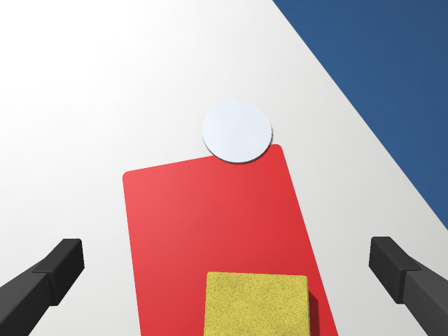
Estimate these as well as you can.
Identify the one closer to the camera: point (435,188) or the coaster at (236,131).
Should be the coaster at (236,131).
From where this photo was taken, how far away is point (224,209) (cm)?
The depth is 47.7 centimeters.
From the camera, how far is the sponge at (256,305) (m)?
0.396 meters, roughly.
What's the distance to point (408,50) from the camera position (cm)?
Roughly 151.1 centimeters from the viewpoint.
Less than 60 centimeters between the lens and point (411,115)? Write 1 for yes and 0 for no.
0
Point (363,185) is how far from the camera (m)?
0.495 meters or so.
